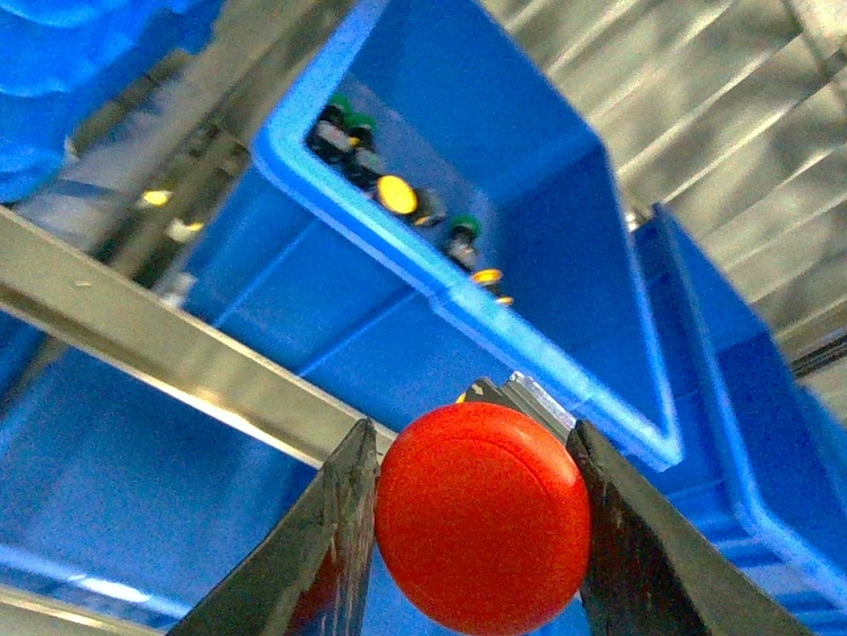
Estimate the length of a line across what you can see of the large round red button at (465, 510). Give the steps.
True size ≈ 3.4 cm
Endpoints: (375, 523), (589, 494)
Apparent size = √((589 − 375)² + (523 − 494)²) = 216 px
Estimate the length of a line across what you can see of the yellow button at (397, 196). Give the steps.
True size ≈ 4.9 cm
Endpoints: (379, 178), (412, 211)
Apparent size = √((412 − 379)² + (211 − 178)²) = 47 px
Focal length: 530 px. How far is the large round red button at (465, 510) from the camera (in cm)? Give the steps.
Distance = focal length × true size / apparent size = 530 × 3.4 / 216 = 8.3 cm
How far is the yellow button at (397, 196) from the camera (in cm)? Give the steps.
Distance = focal length × true size / apparent size = 530 × 4.9 / 47 = 55.3 cm
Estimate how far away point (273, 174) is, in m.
0.243
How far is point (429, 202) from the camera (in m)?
0.599
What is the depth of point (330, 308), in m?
0.328
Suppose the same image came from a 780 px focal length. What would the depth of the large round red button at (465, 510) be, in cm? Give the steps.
Distance = focal length × true size / apparent size = 780 × 3.4 / 216 = 12.3 cm
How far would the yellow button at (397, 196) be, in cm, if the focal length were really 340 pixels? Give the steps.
Distance = focal length × true size / apparent size = 340 × 4.9 / 47 = 35.4 cm
